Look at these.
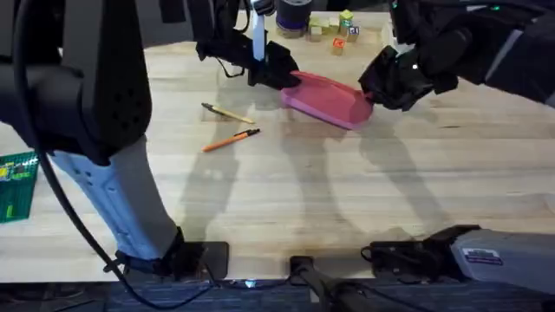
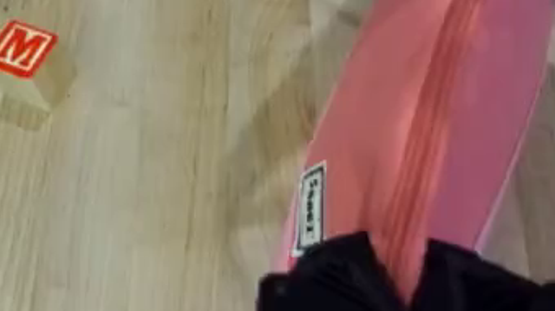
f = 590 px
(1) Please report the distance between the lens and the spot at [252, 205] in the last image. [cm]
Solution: 28.8 cm
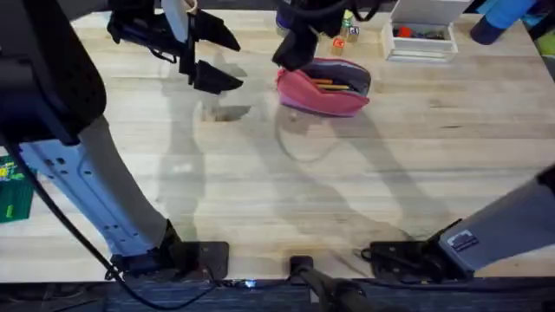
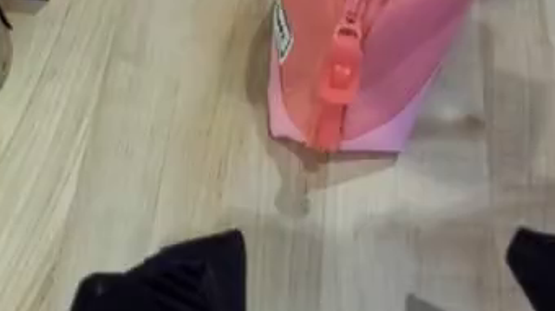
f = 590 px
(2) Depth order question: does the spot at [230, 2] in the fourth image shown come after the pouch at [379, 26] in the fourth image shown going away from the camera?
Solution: yep
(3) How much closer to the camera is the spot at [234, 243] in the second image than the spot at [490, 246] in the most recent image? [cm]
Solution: 4.4 cm
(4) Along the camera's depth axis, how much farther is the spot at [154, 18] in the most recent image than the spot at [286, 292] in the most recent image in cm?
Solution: 8.0 cm
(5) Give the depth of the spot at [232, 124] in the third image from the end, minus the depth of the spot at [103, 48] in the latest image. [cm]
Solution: -5.8 cm
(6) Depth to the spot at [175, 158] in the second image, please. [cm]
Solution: 30.0 cm
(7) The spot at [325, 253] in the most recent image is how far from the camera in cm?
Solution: 31.2 cm
